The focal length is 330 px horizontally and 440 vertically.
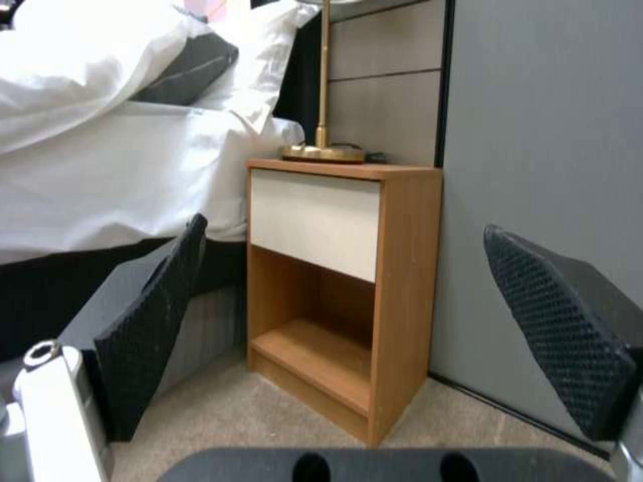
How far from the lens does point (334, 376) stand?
72.7 cm

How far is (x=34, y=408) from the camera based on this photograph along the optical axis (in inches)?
2.38

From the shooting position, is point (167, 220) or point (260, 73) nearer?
point (167, 220)

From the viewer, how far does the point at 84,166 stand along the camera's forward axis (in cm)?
55.0

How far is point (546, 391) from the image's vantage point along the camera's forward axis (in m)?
0.69

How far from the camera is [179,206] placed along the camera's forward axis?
0.67 meters

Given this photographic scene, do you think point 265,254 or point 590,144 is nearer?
point 590,144

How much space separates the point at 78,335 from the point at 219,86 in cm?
84.0

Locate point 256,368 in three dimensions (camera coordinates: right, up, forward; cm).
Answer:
(-17.1, -24.8, 84.6)

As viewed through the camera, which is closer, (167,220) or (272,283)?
(167,220)

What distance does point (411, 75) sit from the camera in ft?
2.62

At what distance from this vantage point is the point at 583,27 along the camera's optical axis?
0.60 meters

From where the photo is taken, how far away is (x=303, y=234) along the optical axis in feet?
2.25

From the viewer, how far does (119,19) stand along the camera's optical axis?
596 mm

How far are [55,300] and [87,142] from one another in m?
0.21

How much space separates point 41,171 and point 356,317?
759mm

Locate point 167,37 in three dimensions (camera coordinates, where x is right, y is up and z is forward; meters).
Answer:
(-0.314, 0.315, 0.657)

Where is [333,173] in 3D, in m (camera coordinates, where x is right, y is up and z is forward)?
(0.022, 0.097, 0.610)

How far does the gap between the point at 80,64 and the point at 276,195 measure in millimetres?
380

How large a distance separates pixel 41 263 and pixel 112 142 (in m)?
0.19

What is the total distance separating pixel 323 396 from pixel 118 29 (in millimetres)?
673
